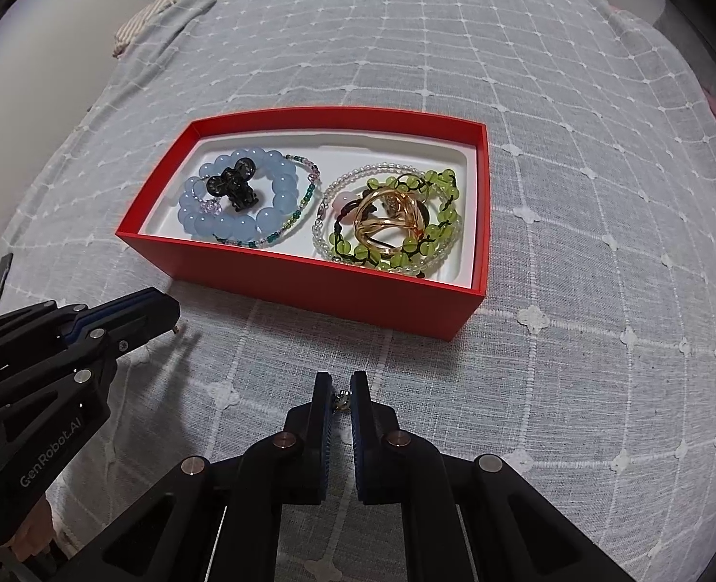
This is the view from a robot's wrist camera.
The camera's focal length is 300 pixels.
I need to know: is pixel [272, 238] over 80 millimeters from the camera? Reply YES or NO.

YES

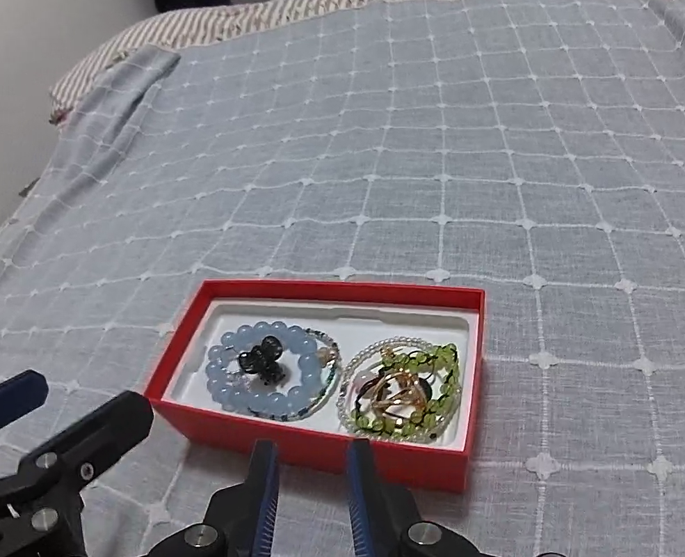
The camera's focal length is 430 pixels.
I need to know: is pixel [172, 124] over 400 millimeters from the camera? Reply YES or NO.

YES

